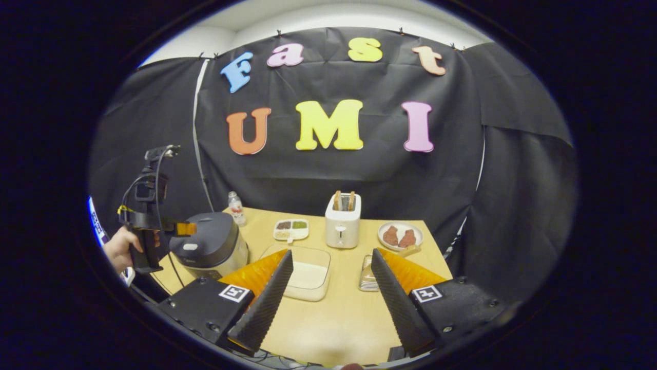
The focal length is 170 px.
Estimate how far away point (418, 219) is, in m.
0.920
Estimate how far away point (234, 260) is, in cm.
37.1
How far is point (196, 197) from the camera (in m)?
0.845
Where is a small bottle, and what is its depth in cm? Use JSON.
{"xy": [235, 206], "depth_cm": 69.3}
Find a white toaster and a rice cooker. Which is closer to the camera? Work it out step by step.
White toaster: pixel (343, 221), depth ≈ 57.5 cm
Rice cooker: pixel (208, 249), depth ≈ 31.1 cm
Compare the depths: 31.1 < 57.5
Answer: rice cooker
